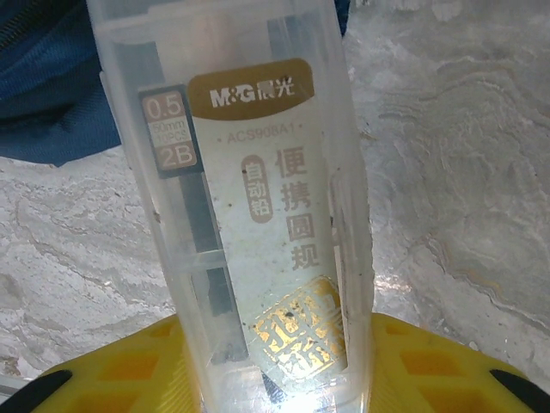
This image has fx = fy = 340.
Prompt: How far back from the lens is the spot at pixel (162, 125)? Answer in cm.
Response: roughly 7.6 cm

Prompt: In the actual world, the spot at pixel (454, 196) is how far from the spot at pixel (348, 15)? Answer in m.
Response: roughly 0.099 m

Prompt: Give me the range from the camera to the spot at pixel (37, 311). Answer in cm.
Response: roughly 23.9 cm

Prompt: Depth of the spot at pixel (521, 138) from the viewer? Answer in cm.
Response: roughly 14.9 cm

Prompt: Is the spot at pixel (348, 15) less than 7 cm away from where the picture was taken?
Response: no

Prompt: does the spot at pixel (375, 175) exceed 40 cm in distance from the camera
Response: no

